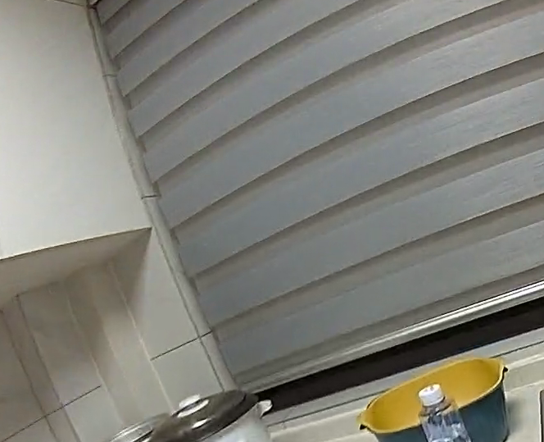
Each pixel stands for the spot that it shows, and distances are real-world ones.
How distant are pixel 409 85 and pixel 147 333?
0.910 metres

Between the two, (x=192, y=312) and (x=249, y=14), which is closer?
(x=249, y=14)

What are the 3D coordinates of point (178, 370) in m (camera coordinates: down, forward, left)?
(0.384, 1.315, 0.262)

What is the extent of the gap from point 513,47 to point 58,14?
1.179m

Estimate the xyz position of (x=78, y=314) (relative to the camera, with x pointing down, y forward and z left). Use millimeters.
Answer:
(221, 1316, 541)

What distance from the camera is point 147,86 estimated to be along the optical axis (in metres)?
1.348

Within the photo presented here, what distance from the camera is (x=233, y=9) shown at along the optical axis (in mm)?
1216

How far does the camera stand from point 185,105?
4.240 feet

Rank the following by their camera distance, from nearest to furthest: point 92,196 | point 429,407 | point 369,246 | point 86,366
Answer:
point 429,407 → point 369,246 → point 92,196 → point 86,366

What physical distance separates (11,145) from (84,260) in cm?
37.3

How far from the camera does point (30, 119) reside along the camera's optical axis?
1.094m

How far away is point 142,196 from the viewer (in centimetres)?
133.0

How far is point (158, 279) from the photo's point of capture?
4.323 ft

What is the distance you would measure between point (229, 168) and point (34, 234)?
484 mm

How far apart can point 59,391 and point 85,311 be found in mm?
225

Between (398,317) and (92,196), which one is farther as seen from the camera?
(92,196)

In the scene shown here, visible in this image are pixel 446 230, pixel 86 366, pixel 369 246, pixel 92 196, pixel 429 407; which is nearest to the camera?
pixel 429 407

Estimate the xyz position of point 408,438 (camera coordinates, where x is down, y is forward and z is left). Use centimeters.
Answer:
(33.5, 71.4, -20.7)

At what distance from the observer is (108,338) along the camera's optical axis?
1.277 m

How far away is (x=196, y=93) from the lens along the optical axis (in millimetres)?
1275

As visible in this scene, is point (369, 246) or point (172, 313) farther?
point (172, 313)

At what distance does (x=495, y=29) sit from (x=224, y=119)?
650mm

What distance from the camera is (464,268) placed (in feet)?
3.267
